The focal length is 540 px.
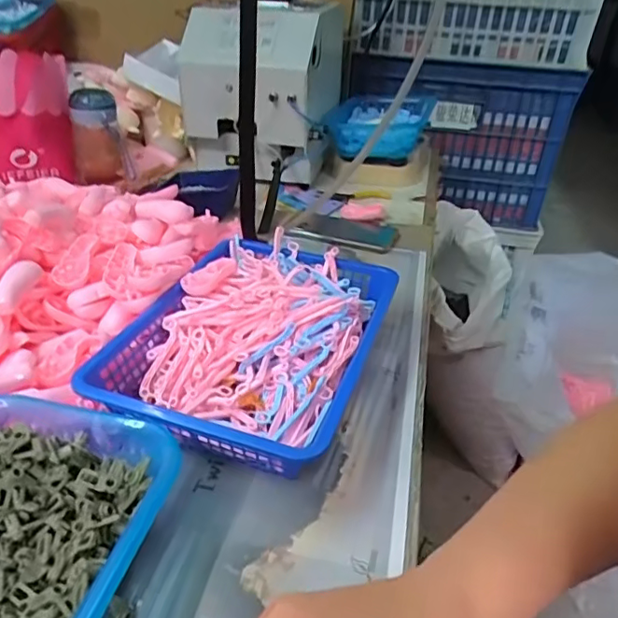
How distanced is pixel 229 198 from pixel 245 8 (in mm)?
307

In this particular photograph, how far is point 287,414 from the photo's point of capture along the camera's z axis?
46.5 cm

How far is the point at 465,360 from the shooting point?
1231mm

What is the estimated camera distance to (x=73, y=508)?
1.211 ft

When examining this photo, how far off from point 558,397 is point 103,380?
1.206 m

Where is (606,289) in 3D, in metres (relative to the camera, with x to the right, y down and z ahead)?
(0.585, -0.038, 1.077)

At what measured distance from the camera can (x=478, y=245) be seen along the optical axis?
1.263 m

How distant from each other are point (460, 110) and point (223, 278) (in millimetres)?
931

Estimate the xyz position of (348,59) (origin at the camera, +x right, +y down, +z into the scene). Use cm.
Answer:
(8.2, -51.5, 112.5)

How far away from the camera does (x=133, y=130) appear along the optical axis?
956 mm

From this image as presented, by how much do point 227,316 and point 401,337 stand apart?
199 millimetres

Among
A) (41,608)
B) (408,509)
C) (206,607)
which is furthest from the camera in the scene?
(408,509)

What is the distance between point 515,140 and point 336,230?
698 mm

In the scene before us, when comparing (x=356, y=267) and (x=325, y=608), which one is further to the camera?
(x=356, y=267)

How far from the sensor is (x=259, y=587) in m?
0.357

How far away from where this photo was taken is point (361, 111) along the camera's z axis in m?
1.030

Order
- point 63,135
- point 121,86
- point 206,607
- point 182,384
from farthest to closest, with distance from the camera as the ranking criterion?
point 121,86, point 63,135, point 182,384, point 206,607

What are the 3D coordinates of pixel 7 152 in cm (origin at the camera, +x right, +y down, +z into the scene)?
(-43.2, -22.4, 77.5)

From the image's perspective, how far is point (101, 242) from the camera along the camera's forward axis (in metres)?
0.581

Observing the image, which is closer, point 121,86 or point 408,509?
point 408,509

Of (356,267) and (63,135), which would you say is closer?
(356,267)

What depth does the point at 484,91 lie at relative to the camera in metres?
1.221

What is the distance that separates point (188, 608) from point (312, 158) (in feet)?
2.377
